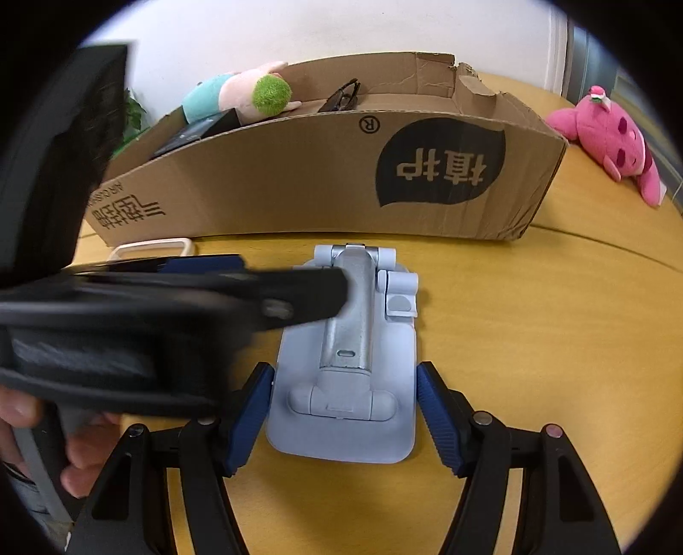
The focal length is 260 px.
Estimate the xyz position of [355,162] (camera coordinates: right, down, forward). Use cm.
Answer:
(0.6, -6.7, 12.0)

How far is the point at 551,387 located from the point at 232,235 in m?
0.241

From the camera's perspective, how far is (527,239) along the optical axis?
0.500 ft

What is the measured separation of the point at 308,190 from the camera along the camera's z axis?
14.1 centimetres

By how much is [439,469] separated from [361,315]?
0.266 ft

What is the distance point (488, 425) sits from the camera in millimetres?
67

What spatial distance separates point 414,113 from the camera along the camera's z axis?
0.300 ft

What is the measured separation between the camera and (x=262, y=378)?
9.8 cm

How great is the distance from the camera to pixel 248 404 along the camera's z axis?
0.083 m

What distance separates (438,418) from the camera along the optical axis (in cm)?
8.2

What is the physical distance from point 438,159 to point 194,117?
1.252 feet

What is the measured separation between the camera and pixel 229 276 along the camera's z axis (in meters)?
0.067

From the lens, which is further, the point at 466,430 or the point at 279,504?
the point at 279,504

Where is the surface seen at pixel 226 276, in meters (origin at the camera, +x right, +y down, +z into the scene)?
(-0.032, -0.005, 0.066)

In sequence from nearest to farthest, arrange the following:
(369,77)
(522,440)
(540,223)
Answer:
(522,440)
(540,223)
(369,77)

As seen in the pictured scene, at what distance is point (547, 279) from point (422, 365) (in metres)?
0.112

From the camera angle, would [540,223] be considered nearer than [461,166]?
No

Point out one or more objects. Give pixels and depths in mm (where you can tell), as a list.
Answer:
- cardboard box [299, 179]: 134 mm
- pink plush [611, 137]
- pale blue folding phone stand [346, 384]: 95 mm
